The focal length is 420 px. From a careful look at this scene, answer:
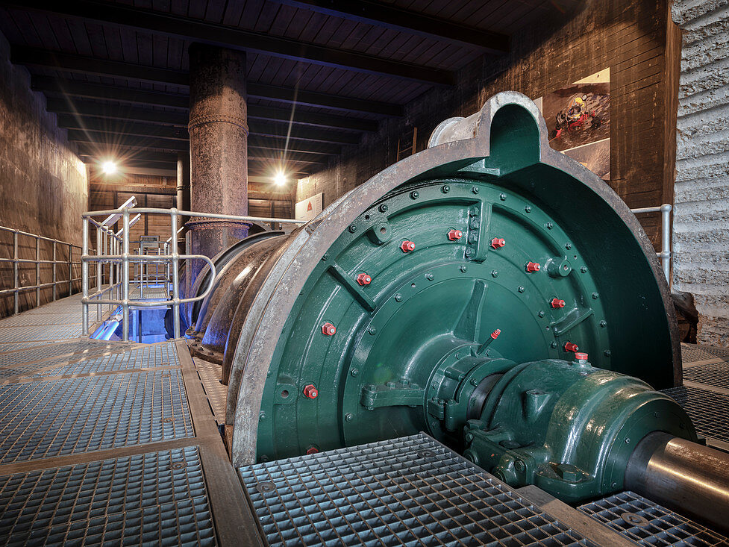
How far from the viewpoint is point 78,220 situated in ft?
41.8

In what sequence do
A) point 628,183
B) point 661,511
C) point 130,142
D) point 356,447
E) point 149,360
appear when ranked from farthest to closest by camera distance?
point 130,142
point 628,183
point 149,360
point 356,447
point 661,511

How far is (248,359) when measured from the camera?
1.21 m

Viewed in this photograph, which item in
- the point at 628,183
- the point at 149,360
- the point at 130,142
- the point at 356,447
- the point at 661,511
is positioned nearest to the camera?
the point at 661,511

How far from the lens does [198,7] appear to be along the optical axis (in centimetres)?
563

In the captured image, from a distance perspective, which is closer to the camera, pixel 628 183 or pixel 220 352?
pixel 220 352

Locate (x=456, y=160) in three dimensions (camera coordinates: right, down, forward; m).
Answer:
(0.30, -0.37, 1.41)

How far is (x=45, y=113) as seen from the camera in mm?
9140

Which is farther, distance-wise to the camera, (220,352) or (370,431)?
(220,352)

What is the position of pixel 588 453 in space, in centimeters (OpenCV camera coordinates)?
(65, 52, 124)

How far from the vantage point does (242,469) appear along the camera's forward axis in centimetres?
127

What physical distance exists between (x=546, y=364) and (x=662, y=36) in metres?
4.71

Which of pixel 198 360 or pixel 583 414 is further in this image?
pixel 198 360

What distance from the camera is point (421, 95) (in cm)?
892

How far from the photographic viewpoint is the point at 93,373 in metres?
2.51

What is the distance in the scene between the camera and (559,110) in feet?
18.4

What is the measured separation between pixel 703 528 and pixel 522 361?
969mm

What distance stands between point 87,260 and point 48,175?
746 centimetres

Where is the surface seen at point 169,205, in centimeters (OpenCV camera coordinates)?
(-827, -288, 1775)

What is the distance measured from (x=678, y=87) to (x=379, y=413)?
4.03m

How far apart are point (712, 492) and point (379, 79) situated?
27.6ft

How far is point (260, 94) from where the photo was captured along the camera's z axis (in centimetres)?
840

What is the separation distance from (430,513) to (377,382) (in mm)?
628
